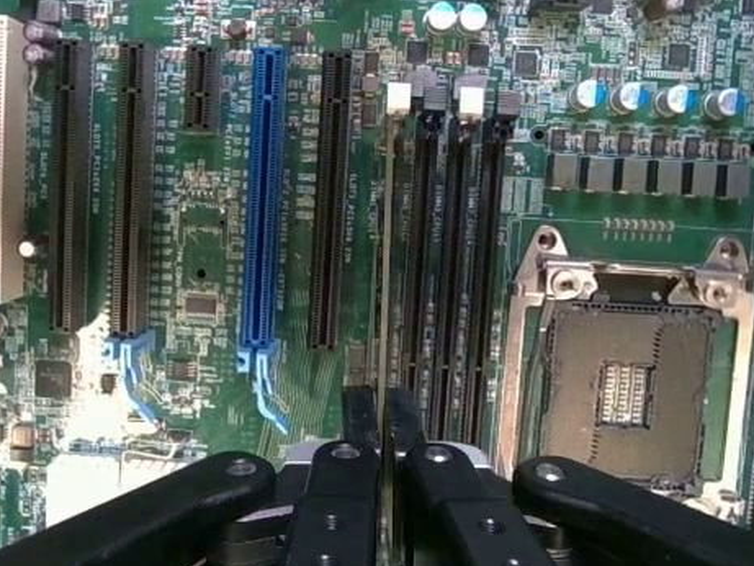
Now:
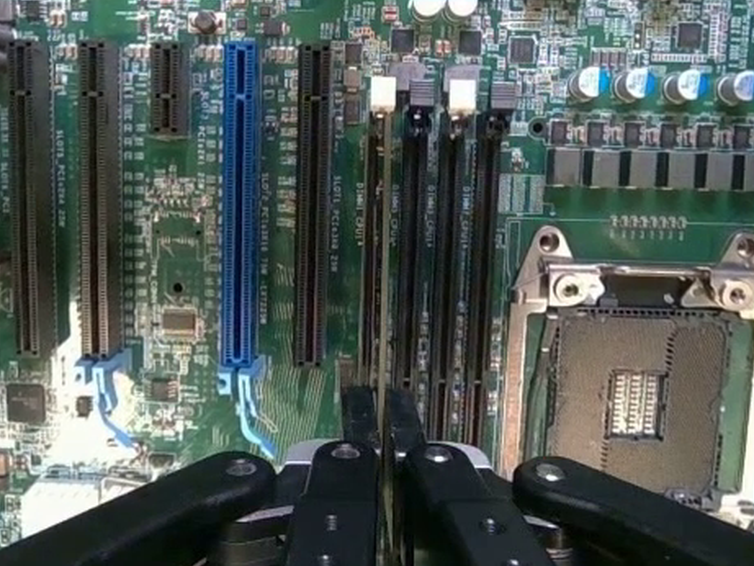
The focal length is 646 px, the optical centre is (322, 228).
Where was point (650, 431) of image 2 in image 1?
[637, 420]
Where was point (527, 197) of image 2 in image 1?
[527, 198]
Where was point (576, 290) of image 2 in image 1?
[571, 285]
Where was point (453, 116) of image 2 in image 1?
[462, 121]
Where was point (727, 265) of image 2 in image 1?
[710, 266]
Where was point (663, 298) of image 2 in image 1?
[651, 295]
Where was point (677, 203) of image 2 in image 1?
[666, 208]
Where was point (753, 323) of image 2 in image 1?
[734, 321]
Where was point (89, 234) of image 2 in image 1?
[121, 220]
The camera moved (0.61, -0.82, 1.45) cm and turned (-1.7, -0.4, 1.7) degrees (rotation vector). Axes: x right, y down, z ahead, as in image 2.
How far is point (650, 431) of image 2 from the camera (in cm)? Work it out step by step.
In image 1: (637, 420)
Lens distortion: small
Corrected for the turn = (637, 420) rotated by (1.7, 0.4, -1.7) degrees = (645, 391)
Disparity in y = 391 - 431 = -40 px
Pixels from centre = 391 - 228 = 163 px
Depth = (focal length × move down - pixels from centre × move ahead) / disparity = (646 × (-0.82) - 163 × 1.45) / (-40) = (-529.72 - 236.35) / (-40) = -766.07 / (-40) = 19.2 cm
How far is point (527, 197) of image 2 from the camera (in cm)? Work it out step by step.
In image 1: (527, 198)
Lens distortion: small
Corrected for the turn = (527, 198) rotated by (1.7, 0.4, -1.7) degrees = (531, 173)
Disparity in y = 173 - 197 = -24 px
Pixels from centre = 173 - 228 = -55 px
Depth = (focal length × move down - pixels from centre × move ahead) / disparity = (646 × (-0.82) - (-55) × 1.45) / (-24) = (-529.72 - (-79.75)) / (-24) = -449.97 / (-24) = 18.7 cm
